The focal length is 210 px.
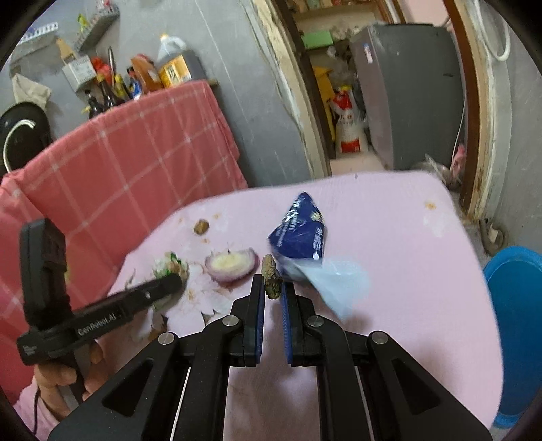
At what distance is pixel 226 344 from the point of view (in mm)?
66

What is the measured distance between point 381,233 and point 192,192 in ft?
1.398

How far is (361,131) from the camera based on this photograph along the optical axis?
4.298ft

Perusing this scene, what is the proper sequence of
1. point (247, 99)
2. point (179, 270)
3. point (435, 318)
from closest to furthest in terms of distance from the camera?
point (435, 318) → point (179, 270) → point (247, 99)

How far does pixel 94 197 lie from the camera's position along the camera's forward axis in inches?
9.68

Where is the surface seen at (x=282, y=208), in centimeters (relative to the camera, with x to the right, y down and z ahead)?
(1.6, -2.2, 25.2)

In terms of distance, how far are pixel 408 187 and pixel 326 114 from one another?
1354 mm

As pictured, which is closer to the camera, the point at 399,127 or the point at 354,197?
the point at 354,197

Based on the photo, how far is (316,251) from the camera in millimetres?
148

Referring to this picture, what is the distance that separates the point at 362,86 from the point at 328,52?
0.414 metres

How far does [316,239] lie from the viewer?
153mm

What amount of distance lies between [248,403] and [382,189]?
233 millimetres

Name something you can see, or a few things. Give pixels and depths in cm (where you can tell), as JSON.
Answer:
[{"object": "blue tub", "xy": [515, 322]}, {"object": "small brownish scrap", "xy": [271, 276], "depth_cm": 11.1}, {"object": "blue packet", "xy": [300, 234], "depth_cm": 15.1}]

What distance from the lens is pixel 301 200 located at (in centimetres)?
18.5

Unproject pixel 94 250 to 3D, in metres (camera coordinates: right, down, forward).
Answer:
(-0.285, 0.040, 0.251)

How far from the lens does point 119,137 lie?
0.274 meters

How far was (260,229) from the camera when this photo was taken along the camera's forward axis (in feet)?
0.767

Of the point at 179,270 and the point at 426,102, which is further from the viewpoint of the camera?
the point at 426,102
